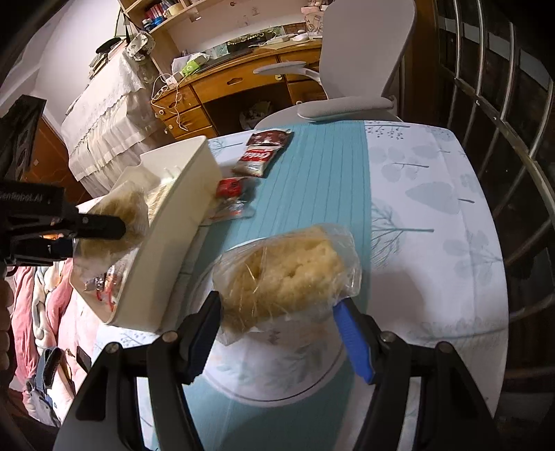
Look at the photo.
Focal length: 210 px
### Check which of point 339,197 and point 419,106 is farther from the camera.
point 419,106

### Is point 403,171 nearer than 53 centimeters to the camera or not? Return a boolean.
true

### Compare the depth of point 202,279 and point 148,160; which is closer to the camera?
point 202,279

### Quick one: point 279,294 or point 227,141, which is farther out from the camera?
point 227,141

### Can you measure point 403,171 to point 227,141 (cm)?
37.4 centimeters

